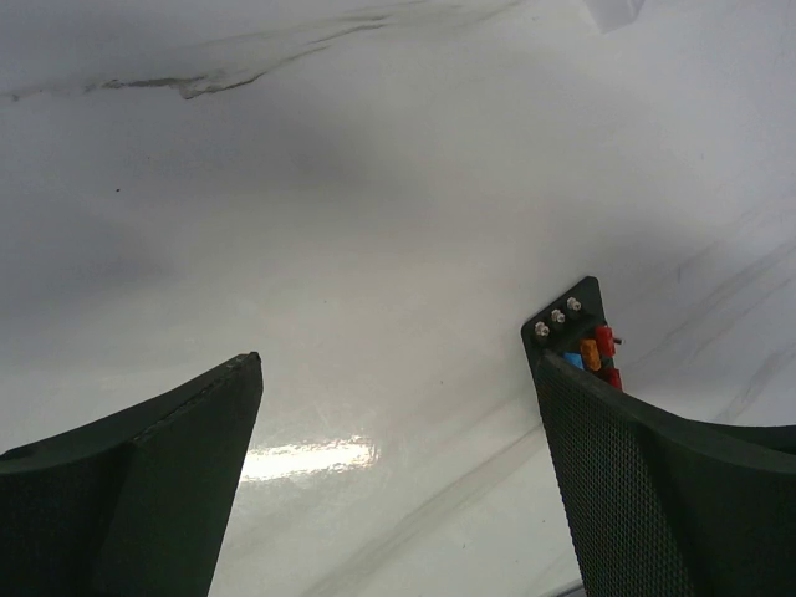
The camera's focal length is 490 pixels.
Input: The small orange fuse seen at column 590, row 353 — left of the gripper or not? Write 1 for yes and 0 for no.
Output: 0
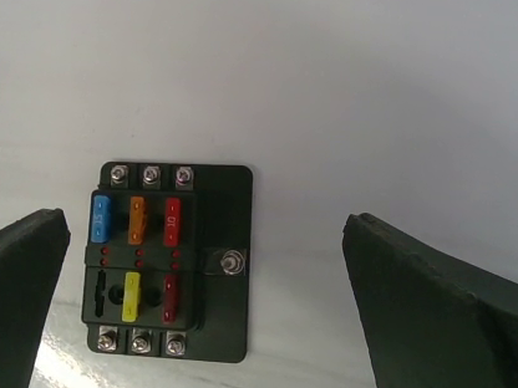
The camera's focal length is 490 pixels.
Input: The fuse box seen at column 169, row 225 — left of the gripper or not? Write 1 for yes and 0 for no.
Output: 1
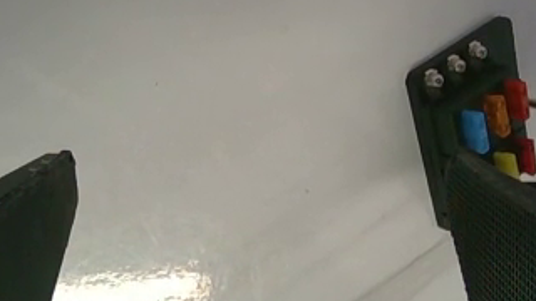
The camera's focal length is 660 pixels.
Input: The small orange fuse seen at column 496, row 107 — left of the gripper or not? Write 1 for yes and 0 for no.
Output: 0
